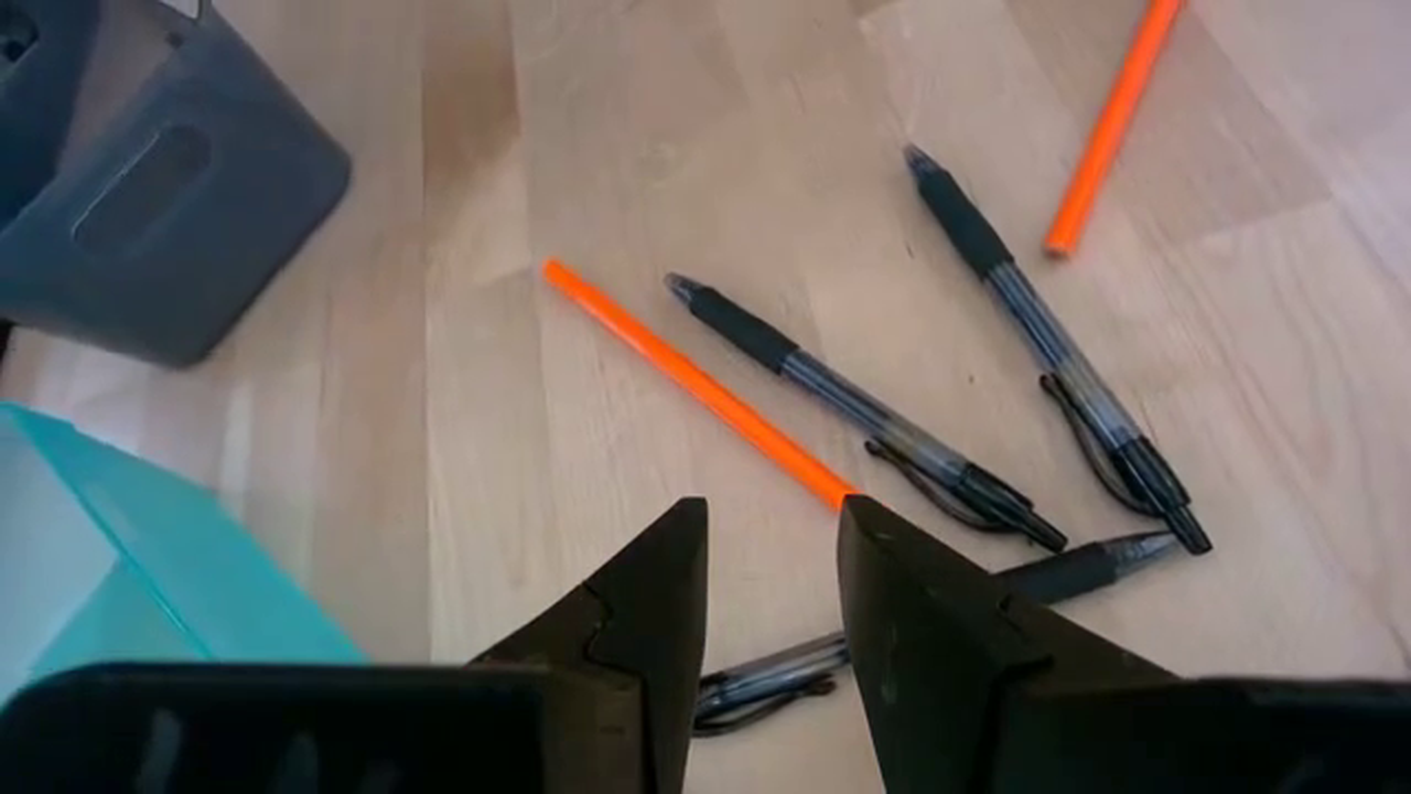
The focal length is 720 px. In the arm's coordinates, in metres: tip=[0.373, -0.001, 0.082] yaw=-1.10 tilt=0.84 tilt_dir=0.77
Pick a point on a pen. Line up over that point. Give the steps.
Pen: at (1138, 477)
Going straight down, the gripper lands at: (860, 619)
Gap right in the picture ≈ 0.072 m
Gap up in the picture ≈ 0.029 m
Picture right, in the arm's axes = (cos(yaw), sin(yaw)) = (cos(-1.10), sin(-1.10)) = (0.454, -0.891)
Picture up, in the arm's axes = (-sin(yaw), cos(yaw)) = (0.891, 0.454)
Move = gap right × picture right + gap up × picture up = 0.072 × (0.454, -0.891) + 0.029 × (0.891, 0.454) = (0.059, -0.051) m
Goal = tip + move = (0.373, -0.001) + (0.059, -0.051) = (0.432, -0.052) m
Distance to move = √(0.059² + (-0.051)²) = 0.078 m
Lined up before moving (within 0.02 m)? 0.078 ≥ 0.02, so no
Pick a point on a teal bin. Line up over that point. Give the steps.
Teal bin: at (199, 596)
Going straight down, the gripper lands at: (860, 619)
Gap right in the picture ≈ -0.168 m
Gap up in the picture ≈ 0.005 m
Picture right, in the arm's axes = (cos(yaw), sin(yaw)) = (cos(-1.10), sin(-1.10)) = (0.454, -0.891)
Picture up, in the arm's axes = (-sin(yaw), cos(yaw)) = (0.891, 0.454)
Move = gap right × picture right + gap up × picture up = -0.168 × (0.454, -0.891) + 0.005 × (0.891, 0.454) = (-0.072, 0.152) m
Goal = tip + move = (0.373, -0.001) + (-0.072, 0.152) = (0.301, 0.151) m
Distance to move = √((-0.072)² + 0.152²) = 0.168 m
Lined up before moving (within 0.02 m)? 0.168 ≥ 0.02, so no
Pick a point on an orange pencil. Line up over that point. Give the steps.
Orange pencil: at (1061, 243)
Going straight down, the gripper lands at: (860, 619)
Gap right in the picture ≈ 0.067 m
Gap up in the picture ≈ 0.099 m
Picture right, in the arm's axes = (cos(yaw), sin(yaw)) = (cos(-1.10), sin(-1.10)) = (0.454, -0.891)
Picture up, in the arm's axes = (-sin(yaw), cos(yaw)) = (0.891, 0.454)
Move = gap right × picture right + gap up × picture up = 0.067 × (0.454, -0.891) + 0.099 × (0.891, 0.454) = (0.119, -0.015) m
Goal = tip + move = (0.373, -0.001) + (0.119, -0.015) = (0.492, -0.016) m
Distance to move = √(0.119² + (-0.015)²) = 0.120 m
Lined up before moving (within 0.02 m)? 0.120 ≥ 0.02, so no
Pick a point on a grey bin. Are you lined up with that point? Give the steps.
Grey bin: at (173, 173)
Going straight down, the gripper lands at: (860, 619)
Gap right in the picture ≈ -0.222 m
Gap up in the picture ≈ 0.156 m
Picture right, in the arm's axes = (cos(yaw), sin(yaw)) = (cos(-1.10), sin(-1.10)) = (0.454, -0.891)
Picture up, in the arm's axes = (-sin(yaw), cos(yaw)) = (0.891, 0.454)
Move = gap right × picture right + gap up × picture up = -0.222 × (0.454, -0.891) + 0.156 × (0.891, 0.454) = (0.038, 0.269) m
Goal = tip + move = (0.373, -0.001) + (0.038, 0.269) = (0.411, 0.268) m
Distance to move = √(0.038² + 0.269²) = 0.272 m
Lined up (within 0.02 m)? 0.272 ≥ 0.02, so no
